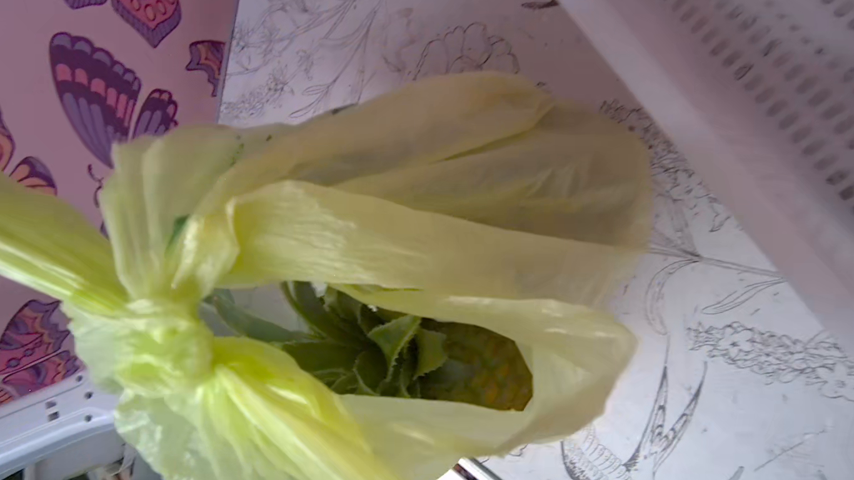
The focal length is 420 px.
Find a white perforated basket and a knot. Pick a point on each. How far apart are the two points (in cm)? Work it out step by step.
White perforated basket: at (839, 67), depth: about 22.7 cm
Knot: at (164, 338), depth: about 10.1 cm
Offset across the image: about 30.7 cm
Depth offset = 22.7 - 10.1 = 12.6 cm
Distance = sqrt(offset across the image^2 + depth offset^2) = sqrt(30.7^2 + 12.6^2) = 33.2 cm
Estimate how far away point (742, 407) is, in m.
0.26
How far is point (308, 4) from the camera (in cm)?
45.4
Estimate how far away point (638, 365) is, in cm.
29.3
